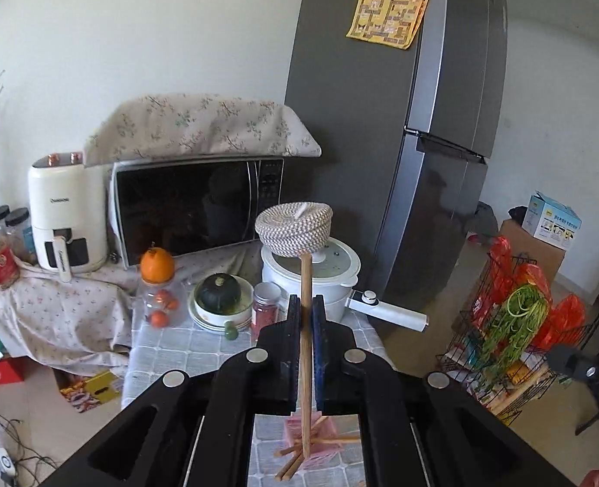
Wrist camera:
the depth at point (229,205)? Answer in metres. About 0.690 metres.
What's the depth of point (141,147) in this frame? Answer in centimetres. About 44.8 centimetres.
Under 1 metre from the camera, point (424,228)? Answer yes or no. Yes.
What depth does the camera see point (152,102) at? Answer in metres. About 0.437 metres.
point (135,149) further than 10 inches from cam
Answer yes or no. Yes.
